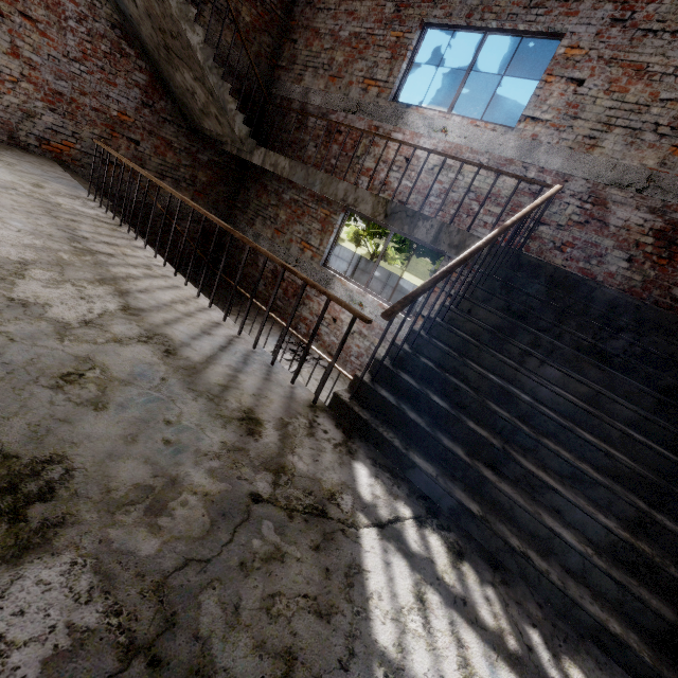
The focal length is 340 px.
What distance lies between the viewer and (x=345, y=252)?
26.8 meters

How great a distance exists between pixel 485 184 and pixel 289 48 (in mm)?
6209

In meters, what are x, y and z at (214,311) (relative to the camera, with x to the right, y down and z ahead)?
(-1.24, -0.27, 3.39)

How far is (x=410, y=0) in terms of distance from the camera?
6340mm

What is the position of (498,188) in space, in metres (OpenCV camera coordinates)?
(2.62, -2.48, 5.57)

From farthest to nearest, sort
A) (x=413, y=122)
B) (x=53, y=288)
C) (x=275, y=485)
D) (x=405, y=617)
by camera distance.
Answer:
(x=413, y=122) > (x=53, y=288) > (x=275, y=485) > (x=405, y=617)

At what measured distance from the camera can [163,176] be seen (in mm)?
7930

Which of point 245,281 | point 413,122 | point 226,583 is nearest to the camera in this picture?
point 226,583

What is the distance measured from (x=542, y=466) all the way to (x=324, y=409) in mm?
1585

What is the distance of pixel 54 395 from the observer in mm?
1706

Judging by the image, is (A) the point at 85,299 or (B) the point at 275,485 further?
(A) the point at 85,299

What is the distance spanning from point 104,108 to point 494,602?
926 centimetres

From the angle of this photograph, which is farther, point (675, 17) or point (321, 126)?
point (321, 126)

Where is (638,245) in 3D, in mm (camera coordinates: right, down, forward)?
(4049, -1268, 4586)

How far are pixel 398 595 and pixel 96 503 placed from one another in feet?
4.40

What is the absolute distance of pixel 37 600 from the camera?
103cm

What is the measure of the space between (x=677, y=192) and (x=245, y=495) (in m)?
6.11

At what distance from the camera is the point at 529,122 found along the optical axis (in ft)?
17.3

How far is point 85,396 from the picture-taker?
5.84 feet

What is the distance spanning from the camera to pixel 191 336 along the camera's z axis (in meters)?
2.78

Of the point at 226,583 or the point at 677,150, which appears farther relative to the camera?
the point at 677,150

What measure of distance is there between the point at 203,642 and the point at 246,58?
1024 cm

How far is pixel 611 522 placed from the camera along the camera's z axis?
2039mm
